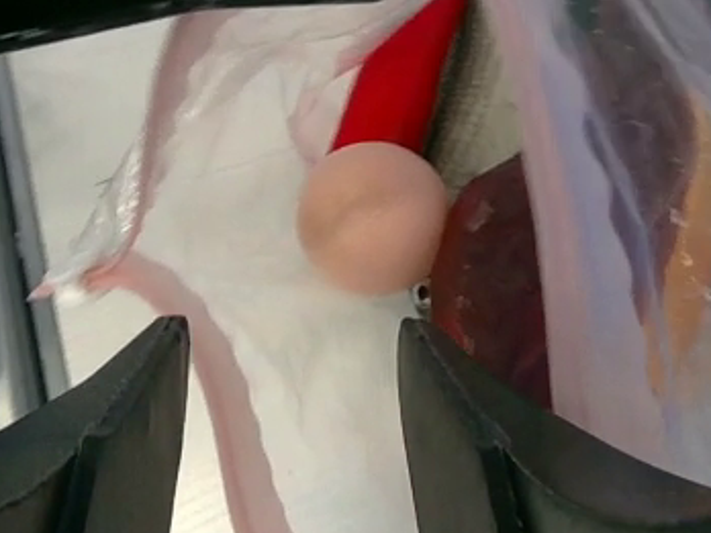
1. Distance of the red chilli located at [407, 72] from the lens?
311 mm
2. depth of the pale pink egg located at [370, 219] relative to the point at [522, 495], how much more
191 mm
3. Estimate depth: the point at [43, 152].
417 mm
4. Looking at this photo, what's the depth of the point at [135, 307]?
365 mm
